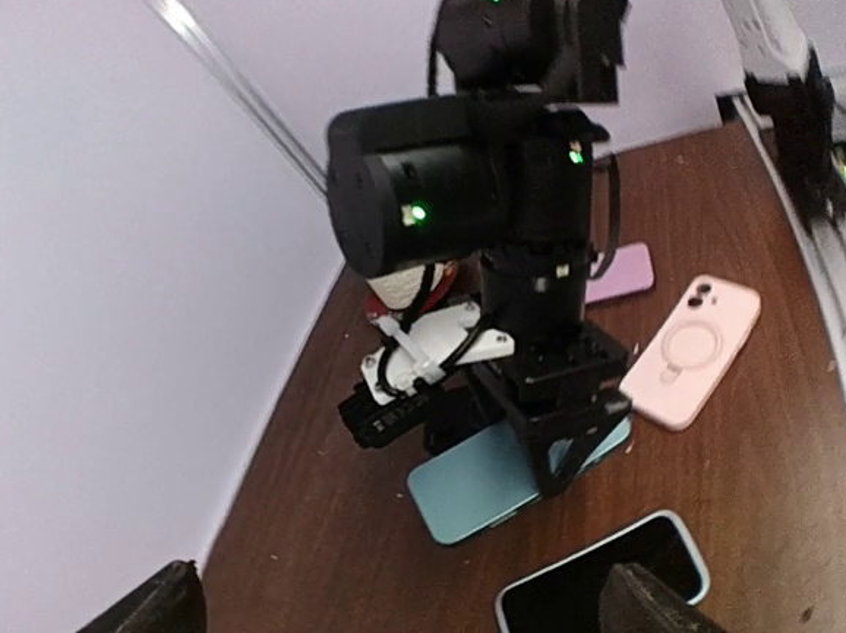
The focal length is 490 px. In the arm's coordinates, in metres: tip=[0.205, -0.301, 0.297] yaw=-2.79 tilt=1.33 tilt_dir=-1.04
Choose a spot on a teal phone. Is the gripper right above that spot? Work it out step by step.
Teal phone: pixel (479, 483)
Spot straight below the gripper: below the picture
Gap right in the picture ≈ -0.057 m
Gap up in the picture ≈ 0.135 m
Picture right, in the arm's axes = (cos(yaw), sin(yaw)) = (cos(-2.79), sin(-2.79)) = (-0.939, -0.344)
Picture up, in the arm's axes = (-sin(yaw), cos(yaw)) = (0.344, -0.939)
Move = gap right × picture right + gap up × picture up = -0.057 × (-0.939, -0.344) + 0.135 × (0.344, -0.939) = (0.100, -0.107) m
Goal = tip + move = (0.205, -0.301) + (0.100, -0.107) = (0.305, -0.408) m
Length of the move = √(0.100² + (-0.107)²) = 0.146 m
Lined up (within 0.02 m)? 0.146 ≥ 0.02, so no
